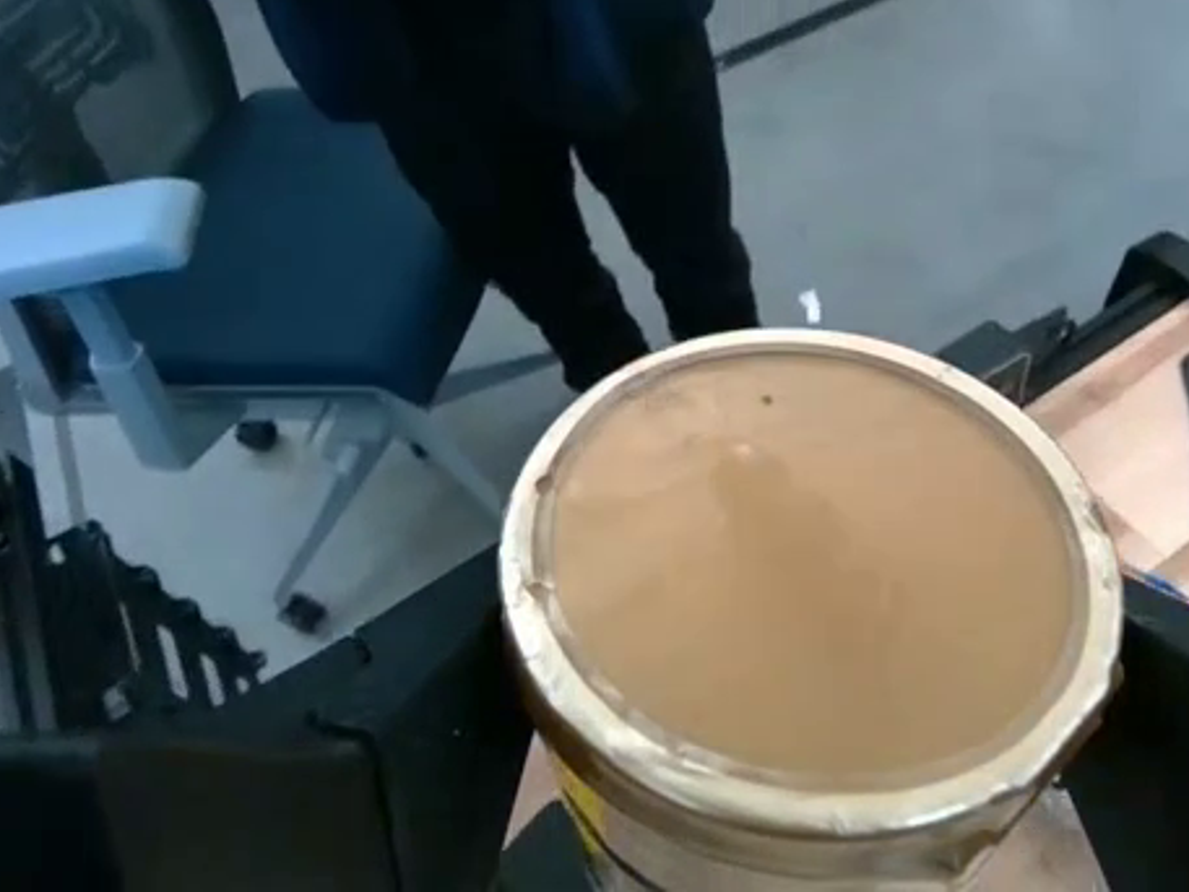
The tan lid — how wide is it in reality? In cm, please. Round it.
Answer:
6 centimetres
